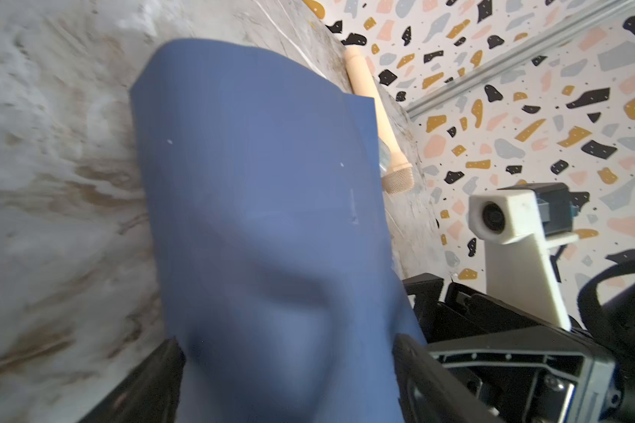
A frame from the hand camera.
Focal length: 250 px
Tell me the along-axis distance from the gripper's tips to the beige microphone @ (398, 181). Measure in cm. Reply in plain English. 29.5 cm.
Give me the side offset to the beige microphone, measured from the fingertips. Measure in cm. Reply in plain English. 16.9 cm right, approximately.
